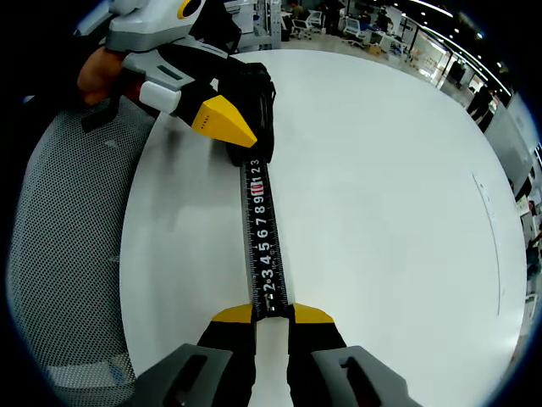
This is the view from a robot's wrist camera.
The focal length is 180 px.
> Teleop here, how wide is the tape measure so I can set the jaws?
2.4 cm
